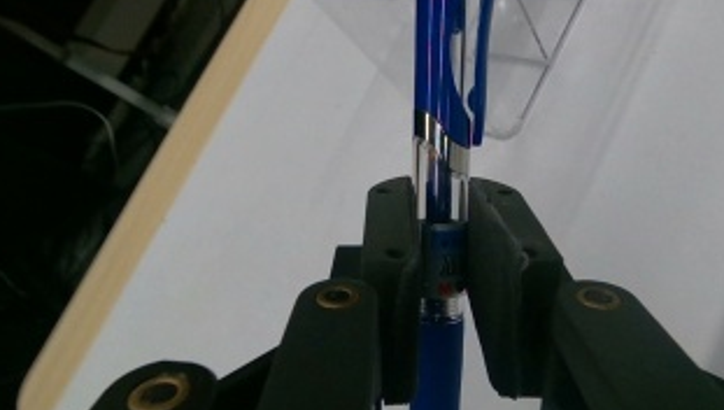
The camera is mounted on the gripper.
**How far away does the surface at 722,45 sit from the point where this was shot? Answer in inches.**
~8 inches.

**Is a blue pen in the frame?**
Yes.

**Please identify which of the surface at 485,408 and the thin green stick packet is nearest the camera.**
I don't see the thin green stick packet anywhere in the frame.

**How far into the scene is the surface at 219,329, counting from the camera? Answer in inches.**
~12 inches.

